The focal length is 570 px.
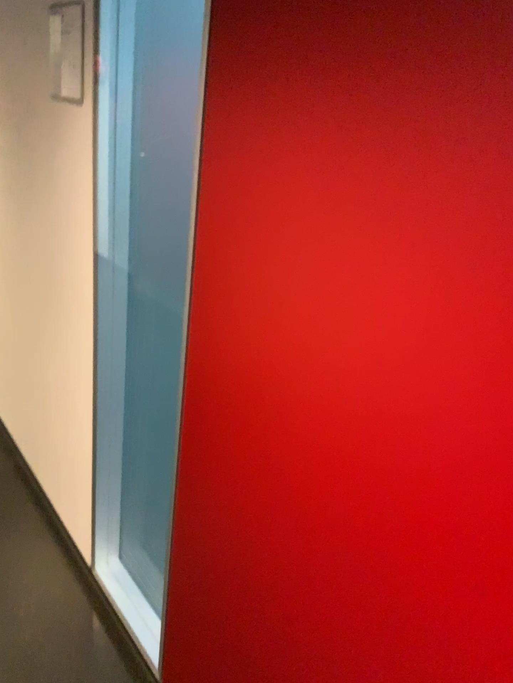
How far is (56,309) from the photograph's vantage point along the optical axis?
177cm

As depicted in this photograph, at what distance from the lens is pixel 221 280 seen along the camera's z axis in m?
1.01

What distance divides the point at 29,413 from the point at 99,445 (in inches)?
27.1

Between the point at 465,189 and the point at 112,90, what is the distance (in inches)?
39.4

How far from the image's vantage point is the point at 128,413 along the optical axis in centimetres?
169

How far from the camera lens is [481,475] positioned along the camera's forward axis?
653 millimetres

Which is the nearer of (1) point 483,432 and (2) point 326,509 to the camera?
(1) point 483,432

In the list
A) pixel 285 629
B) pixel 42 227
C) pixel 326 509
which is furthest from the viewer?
pixel 42 227

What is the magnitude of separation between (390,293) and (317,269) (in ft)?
0.43

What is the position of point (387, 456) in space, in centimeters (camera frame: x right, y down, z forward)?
(18, 16, 76)

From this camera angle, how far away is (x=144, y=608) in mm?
1705

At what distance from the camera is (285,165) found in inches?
33.0

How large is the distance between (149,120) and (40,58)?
1.55 ft

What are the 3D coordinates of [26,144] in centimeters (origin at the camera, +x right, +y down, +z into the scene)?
(-70, -58, 176)

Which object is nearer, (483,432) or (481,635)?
(483,432)

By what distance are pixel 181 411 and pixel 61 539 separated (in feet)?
4.00

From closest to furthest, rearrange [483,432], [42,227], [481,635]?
1. [483,432]
2. [481,635]
3. [42,227]

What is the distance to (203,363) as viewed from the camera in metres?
1.10

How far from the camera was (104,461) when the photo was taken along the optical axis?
1724 mm

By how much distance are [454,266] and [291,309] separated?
0.29 m

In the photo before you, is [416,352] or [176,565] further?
[176,565]

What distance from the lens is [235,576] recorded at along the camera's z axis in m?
1.14

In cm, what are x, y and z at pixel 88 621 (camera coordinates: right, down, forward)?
(-52, 89, 178)
